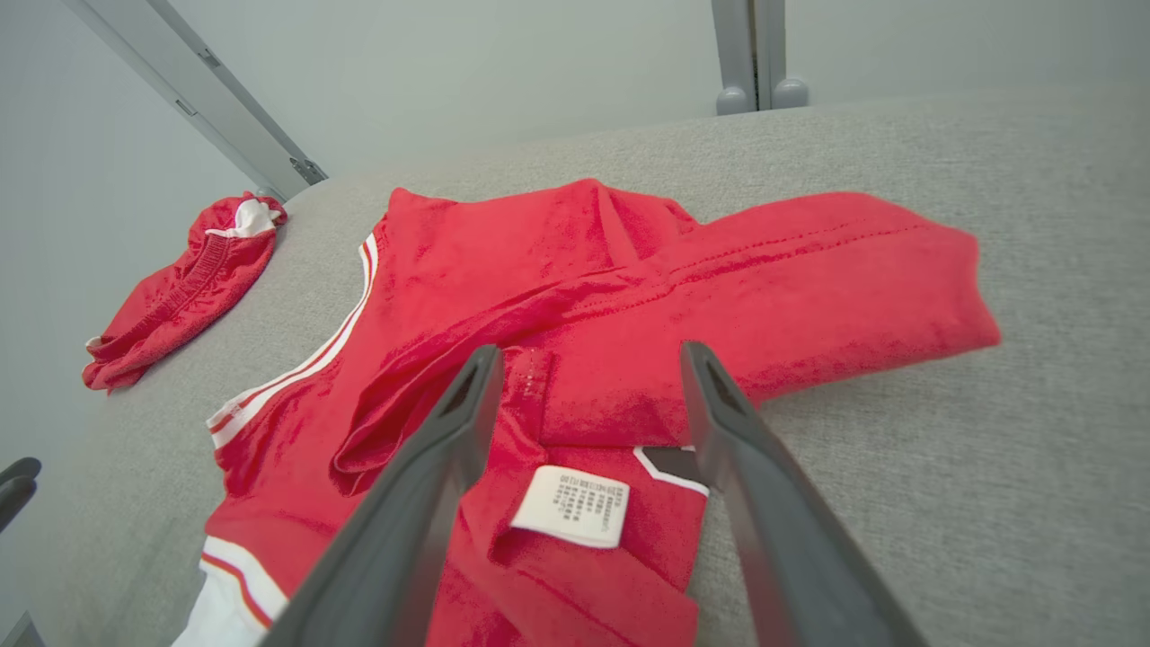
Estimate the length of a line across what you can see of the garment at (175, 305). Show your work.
True size ≈ 23.6 cm
Edges: (103, 388), (271, 198)
Size in pixels = √((271 − 103)² + (388 − 198)²) = 254 px
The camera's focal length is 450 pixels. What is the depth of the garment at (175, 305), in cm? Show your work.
Depth = focal length × true size / size in pixels = 450 × 23.6 / 254 = 41.8 cm
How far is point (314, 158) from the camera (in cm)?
104.2
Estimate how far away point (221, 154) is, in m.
0.924
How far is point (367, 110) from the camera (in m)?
0.839
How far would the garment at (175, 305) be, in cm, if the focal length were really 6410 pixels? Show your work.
Depth = focal length × true size / size in pixels = 6410 × 23.6 / 254 = 595.6 cm
